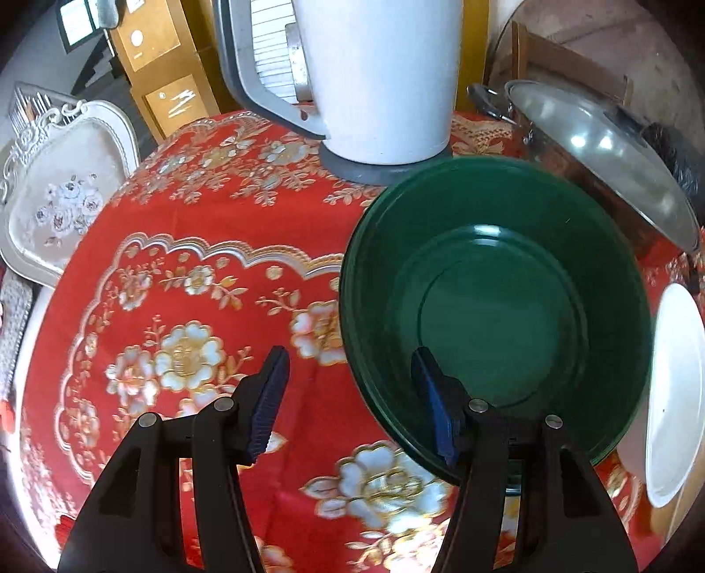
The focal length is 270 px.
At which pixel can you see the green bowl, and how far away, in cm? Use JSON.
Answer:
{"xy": [498, 282], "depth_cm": 15.5}

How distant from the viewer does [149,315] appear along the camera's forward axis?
186mm

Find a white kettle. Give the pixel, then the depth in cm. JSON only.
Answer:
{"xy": [379, 79], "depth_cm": 15.3}

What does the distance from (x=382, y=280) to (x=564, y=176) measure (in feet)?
0.556

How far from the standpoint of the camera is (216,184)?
0.261m

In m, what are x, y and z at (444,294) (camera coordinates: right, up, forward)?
(0.057, -0.003, 0.155)

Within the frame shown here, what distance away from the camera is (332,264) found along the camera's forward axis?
0.190 m

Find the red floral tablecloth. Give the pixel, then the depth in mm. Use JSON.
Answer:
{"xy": [212, 247], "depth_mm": 213}

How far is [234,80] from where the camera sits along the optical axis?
134 mm

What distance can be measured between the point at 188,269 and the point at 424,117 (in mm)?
233

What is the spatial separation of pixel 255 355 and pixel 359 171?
0.568 ft

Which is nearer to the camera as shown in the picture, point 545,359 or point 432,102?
point 545,359

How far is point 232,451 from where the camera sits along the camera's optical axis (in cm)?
6.2

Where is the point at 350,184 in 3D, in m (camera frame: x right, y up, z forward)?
(0.001, 0.094, 0.232)

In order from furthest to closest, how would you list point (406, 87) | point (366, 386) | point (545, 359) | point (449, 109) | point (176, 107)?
point (176, 107)
point (449, 109)
point (406, 87)
point (545, 359)
point (366, 386)

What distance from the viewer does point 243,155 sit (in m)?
0.286

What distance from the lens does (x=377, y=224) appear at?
0.129 m

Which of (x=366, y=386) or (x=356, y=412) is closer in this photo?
(x=366, y=386)

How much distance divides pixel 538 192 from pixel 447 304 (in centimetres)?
9.7

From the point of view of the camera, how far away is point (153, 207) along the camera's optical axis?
0.264 meters
